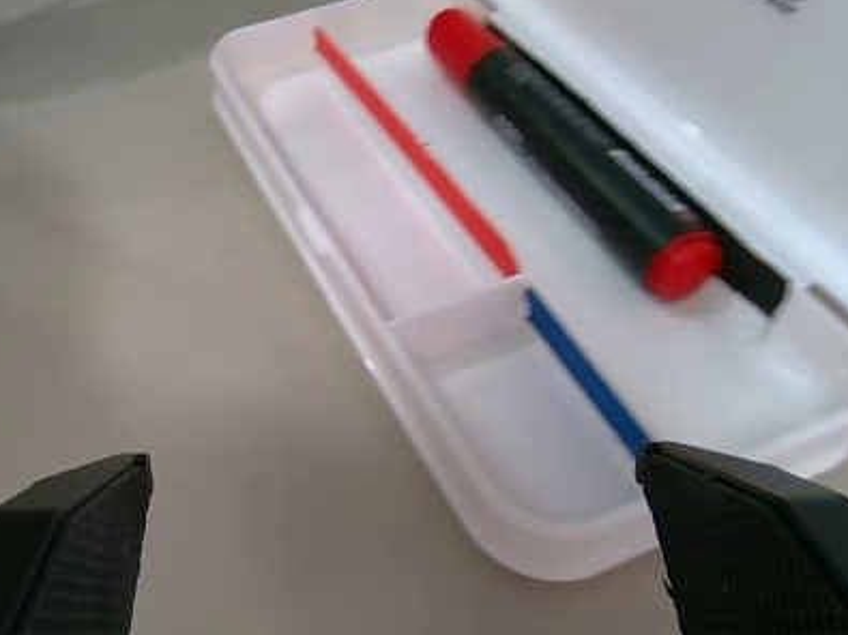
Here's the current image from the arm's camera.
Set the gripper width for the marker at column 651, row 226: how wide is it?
Just about 1.8 cm.
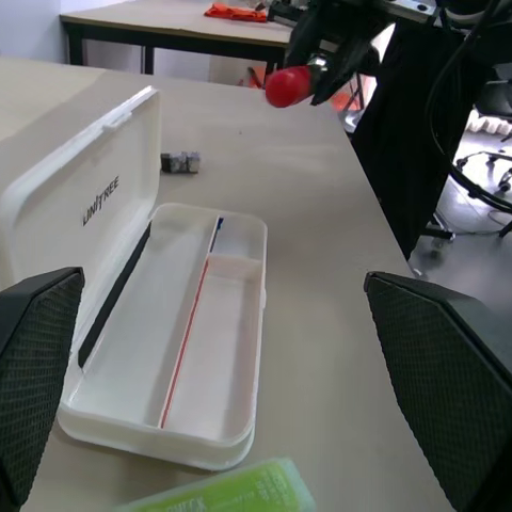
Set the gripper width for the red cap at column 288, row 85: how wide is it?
Just about 3.0 cm.
